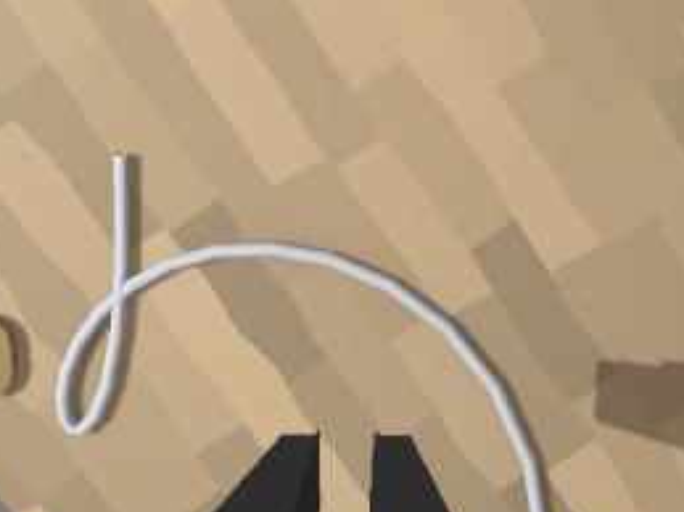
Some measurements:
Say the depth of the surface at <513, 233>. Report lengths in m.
0.199
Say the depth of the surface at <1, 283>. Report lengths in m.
0.212
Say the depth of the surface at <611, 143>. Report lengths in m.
0.192
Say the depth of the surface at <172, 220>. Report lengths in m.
0.205
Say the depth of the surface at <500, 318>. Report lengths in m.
0.205
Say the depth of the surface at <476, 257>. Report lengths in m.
0.201
